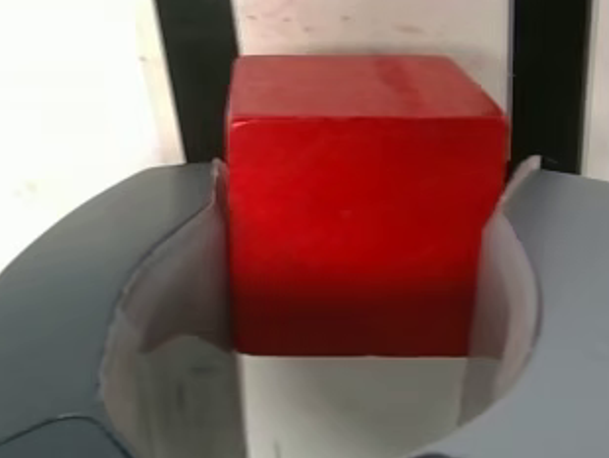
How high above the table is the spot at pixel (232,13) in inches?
Roughly 0.0 inches

